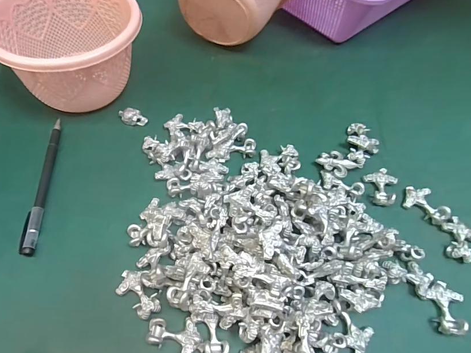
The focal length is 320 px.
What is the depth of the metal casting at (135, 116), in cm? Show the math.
Opposite edges: (118, 112), (147, 121)
True size across the view ~ 3.4 cm
Apparent size = sqrt((147 - 118)**2 + (121 - 112)**2) = 30 px
Depth = focal length * true size / apparent size = 320 * 3.4 / 30 = 36.3 cm
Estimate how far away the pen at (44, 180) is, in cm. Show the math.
Opposite edges: (60, 120), (25, 256)
True size across the view ~ 13.6 cm
Apparent size = sqrt((60 - 25)**2 + (256 - 120)**2) = 140 px
Depth = focal length * true size / apparent size = 320 * 13.6 / 140 = 31.1 cm
